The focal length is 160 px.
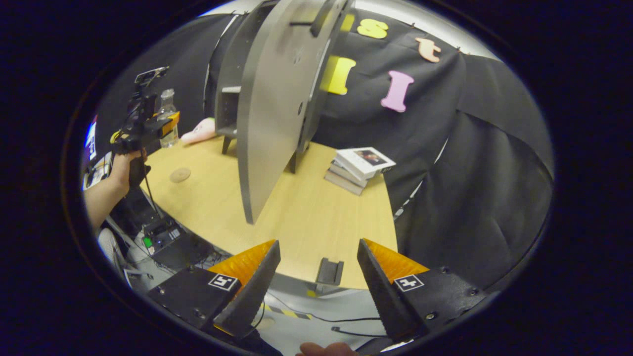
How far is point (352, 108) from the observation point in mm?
813

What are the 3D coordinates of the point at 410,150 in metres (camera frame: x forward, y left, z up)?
(0.859, -0.586, 0.227)

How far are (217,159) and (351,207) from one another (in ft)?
1.946

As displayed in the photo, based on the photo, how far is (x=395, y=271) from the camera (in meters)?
0.081

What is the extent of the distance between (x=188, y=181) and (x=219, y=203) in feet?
0.641

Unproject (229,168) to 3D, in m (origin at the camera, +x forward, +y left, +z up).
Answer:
(0.559, 0.348, 0.059)

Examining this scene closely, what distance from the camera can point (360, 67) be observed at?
65.7 centimetres

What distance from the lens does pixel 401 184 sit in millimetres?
1007

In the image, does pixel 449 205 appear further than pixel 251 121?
Yes

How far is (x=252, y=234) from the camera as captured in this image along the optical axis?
36.4cm

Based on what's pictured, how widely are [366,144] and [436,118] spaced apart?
1.706ft

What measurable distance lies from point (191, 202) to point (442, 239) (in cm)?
117.8

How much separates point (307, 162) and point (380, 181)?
14.45 inches

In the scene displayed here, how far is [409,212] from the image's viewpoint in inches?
39.63

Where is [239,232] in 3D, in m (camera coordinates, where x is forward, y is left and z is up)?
(0.357, 0.202, -0.147)

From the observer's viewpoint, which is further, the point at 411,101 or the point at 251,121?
the point at 411,101

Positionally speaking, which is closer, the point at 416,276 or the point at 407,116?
the point at 416,276

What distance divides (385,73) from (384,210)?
83.9 centimetres

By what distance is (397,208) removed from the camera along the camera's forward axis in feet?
3.730

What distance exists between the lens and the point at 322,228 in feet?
1.427

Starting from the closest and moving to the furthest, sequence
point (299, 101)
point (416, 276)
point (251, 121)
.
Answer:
point (416, 276) < point (251, 121) < point (299, 101)

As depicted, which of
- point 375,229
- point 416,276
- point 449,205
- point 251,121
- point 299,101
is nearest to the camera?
point 416,276

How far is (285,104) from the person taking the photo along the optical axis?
24.0 cm
